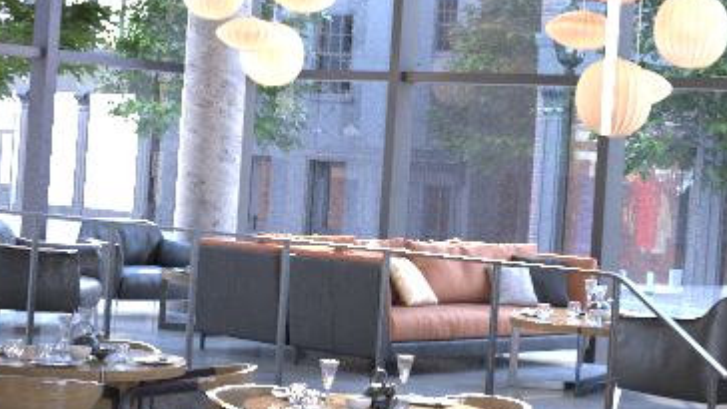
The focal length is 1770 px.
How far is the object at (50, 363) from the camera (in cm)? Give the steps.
Opposite edges: (25, 367), (83, 361)
True size ≈ 28.7 cm
Size in pixels = √((83 − 25)² + (367 − 361)²) = 58 px
Depth = focal length × true size ÷ size in pixels = 1770 × 28.7 ÷ 58 = 875.8 cm
